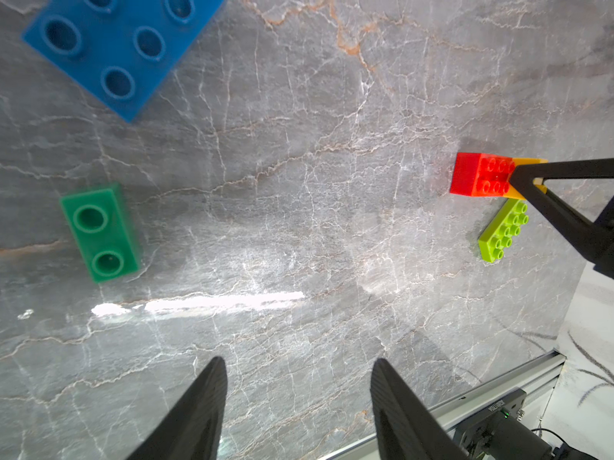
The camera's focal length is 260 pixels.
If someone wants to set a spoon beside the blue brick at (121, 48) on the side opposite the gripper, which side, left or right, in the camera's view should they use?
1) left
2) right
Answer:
1) left
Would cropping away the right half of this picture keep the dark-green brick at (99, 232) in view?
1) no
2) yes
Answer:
2) yes
